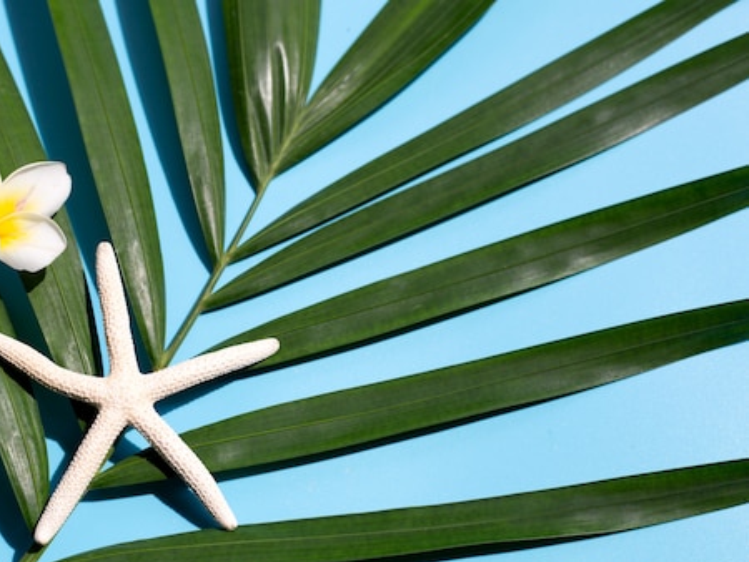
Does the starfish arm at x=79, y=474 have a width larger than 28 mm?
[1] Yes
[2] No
2

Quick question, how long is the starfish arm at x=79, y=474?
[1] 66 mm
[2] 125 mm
1

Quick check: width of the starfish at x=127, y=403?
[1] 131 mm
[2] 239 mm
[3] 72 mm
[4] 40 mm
1

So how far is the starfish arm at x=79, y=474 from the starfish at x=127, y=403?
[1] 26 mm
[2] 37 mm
2

